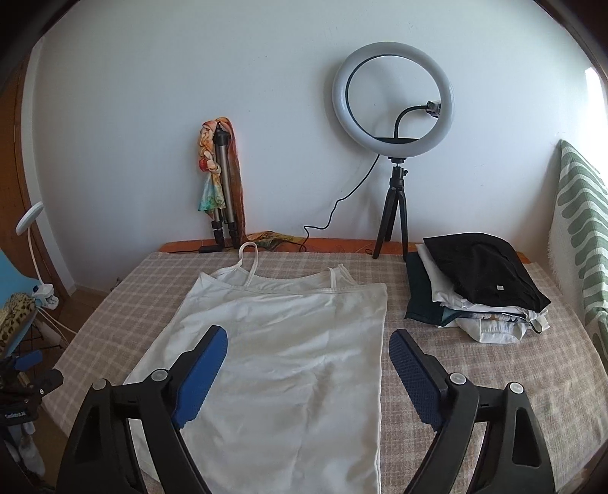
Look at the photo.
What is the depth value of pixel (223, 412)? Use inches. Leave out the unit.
8.9
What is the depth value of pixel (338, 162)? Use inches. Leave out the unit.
19.6
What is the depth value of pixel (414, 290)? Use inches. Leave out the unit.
14.1
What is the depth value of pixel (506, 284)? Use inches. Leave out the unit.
11.1
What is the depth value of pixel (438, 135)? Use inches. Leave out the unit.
13.1
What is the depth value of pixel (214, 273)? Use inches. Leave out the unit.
18.8
